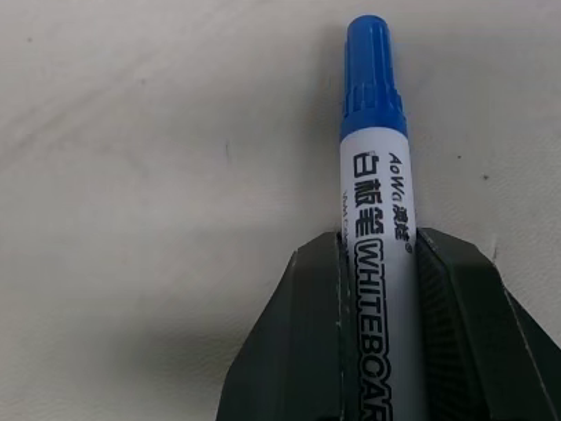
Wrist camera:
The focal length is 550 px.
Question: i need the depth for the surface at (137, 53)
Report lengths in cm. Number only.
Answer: 12.9

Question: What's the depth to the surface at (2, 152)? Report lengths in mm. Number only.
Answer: 121

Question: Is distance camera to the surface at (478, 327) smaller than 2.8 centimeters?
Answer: No

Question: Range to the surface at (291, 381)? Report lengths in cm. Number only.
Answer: 6.3

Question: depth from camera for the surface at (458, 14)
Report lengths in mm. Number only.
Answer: 124

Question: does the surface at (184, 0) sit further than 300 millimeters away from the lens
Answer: No

